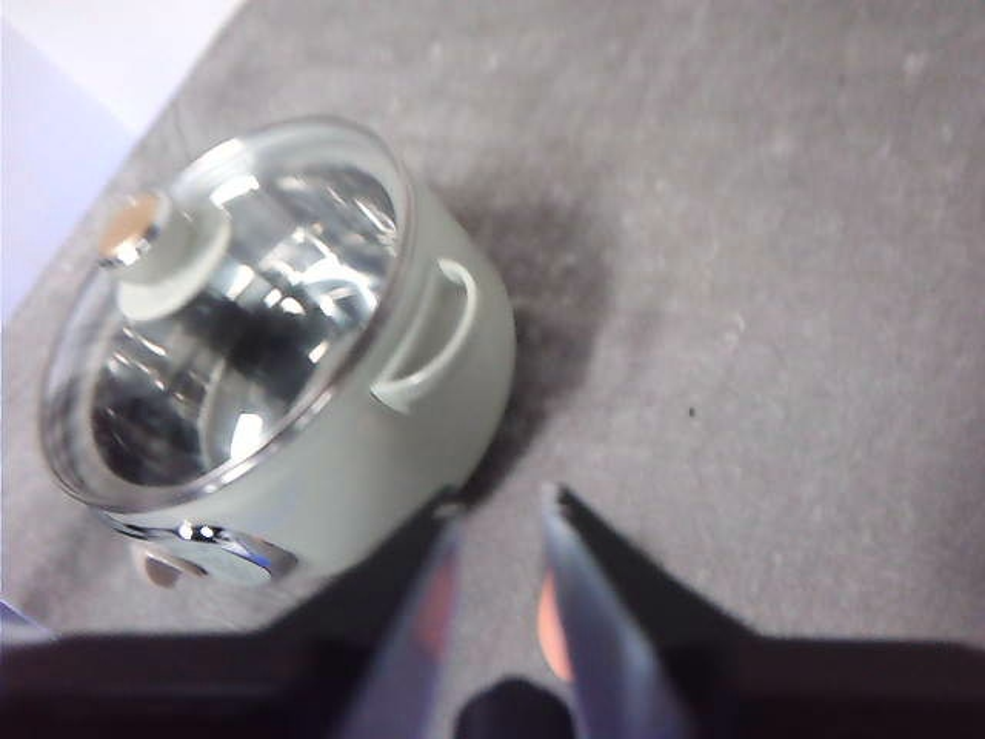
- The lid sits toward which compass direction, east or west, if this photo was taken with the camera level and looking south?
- East
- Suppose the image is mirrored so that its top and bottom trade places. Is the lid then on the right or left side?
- Left
